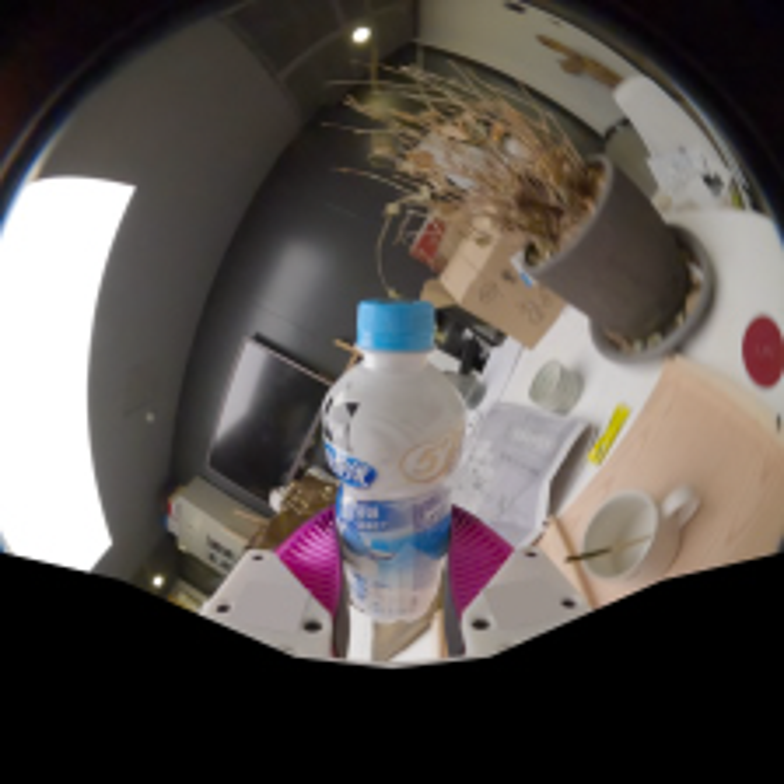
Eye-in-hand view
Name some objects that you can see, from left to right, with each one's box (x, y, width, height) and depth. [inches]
1. cardboard box: [168, 476, 102, 98]; 100.1 in
2. black flat screen: [206, 340, 123, 160]; 101.4 in
3. cardboard box: [441, 224, 123, 126]; 24.2 in
4. clear glass cup: [528, 360, 53, 53]; 17.5 in
5. yellow marker: [588, 406, 42, 60]; 13.2 in

